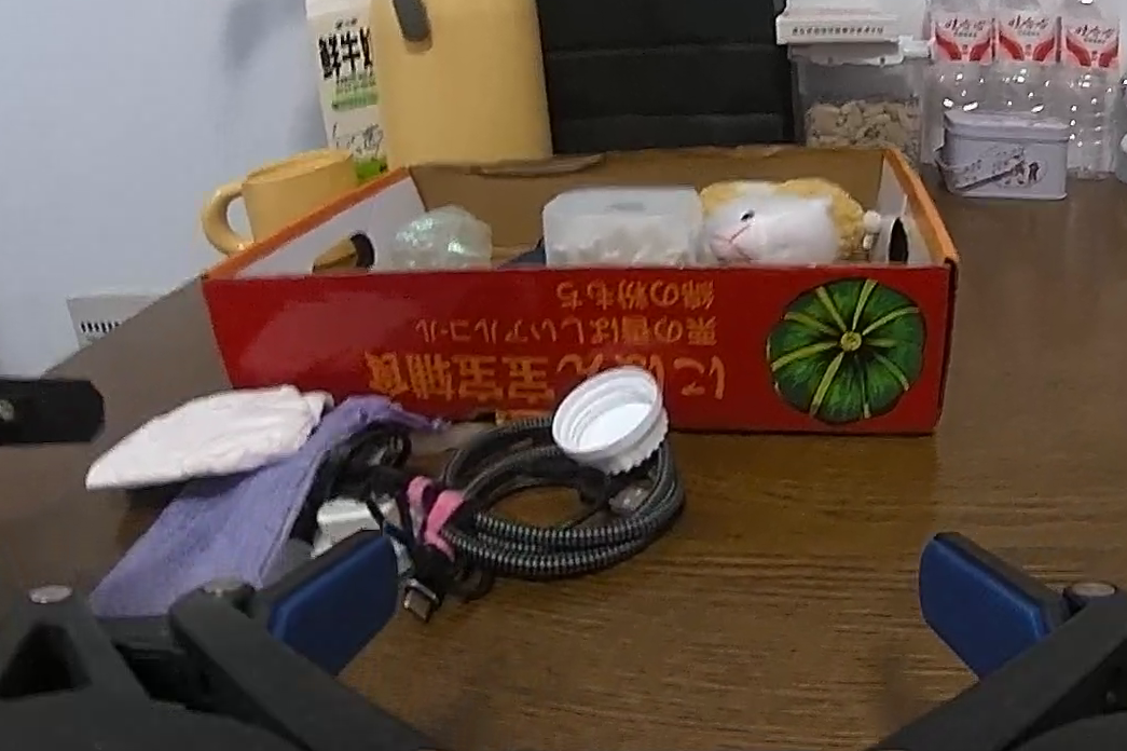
What would you say the width of the white bottle cap located at column 609, row 423 is (m)?
0.041 m

Which has the lower depth value, the crinkled translucent bag located at column 442, row 236 or the white bottle cap located at column 609, row 423?
the white bottle cap

What's the z-distance of the plush toy located at column 785, row 223 from the camera (m)?
0.372 m

